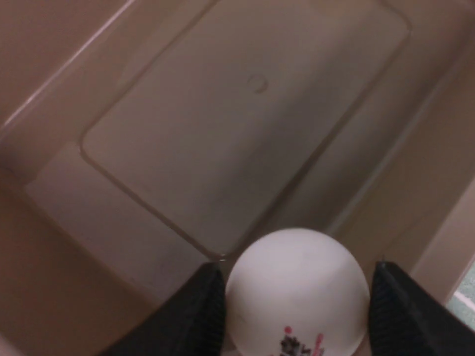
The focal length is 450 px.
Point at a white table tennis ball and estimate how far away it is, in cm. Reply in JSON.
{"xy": [298, 294], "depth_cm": 10.3}
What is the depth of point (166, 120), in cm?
23.3
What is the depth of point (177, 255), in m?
0.21
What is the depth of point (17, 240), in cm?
17.9
